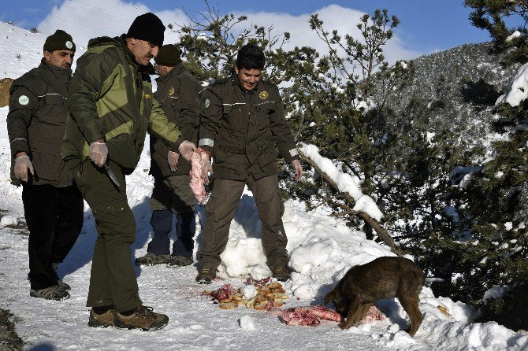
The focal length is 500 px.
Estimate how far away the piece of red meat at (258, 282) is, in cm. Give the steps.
Opposite edges: (246, 281), (270, 281)
Real size ≈ 25.9 cm
Apparent size = 270 − 246 = 24 px
Depth = focal length × real size / apparent size = 500 × 25.9 / 24 = 539.6 cm
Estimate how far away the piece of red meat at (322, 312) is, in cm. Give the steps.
Opposite edges: (303, 308), (341, 316)
Real size ≈ 32.1 cm
Apparent size = √((341 − 303)² + (316 − 308)²) = 39 px
Depth = focal length × real size / apparent size = 500 × 32.1 / 39 = 411.5 cm
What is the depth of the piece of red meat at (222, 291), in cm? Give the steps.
Opposite edges: (212, 299), (233, 288)
Real size ≈ 22.4 cm
Apparent size = √((233 − 212)² + (299 − 288)²) = 24 px
Depth = focal length × real size / apparent size = 500 × 22.4 / 24 = 466.7 cm
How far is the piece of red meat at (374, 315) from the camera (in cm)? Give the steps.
Opposite edges: (362, 318), (386, 318)
Real size ≈ 20.1 cm
Apparent size = 386 − 362 = 24 px
Depth = focal length × real size / apparent size = 500 × 20.1 / 24 = 418.8 cm
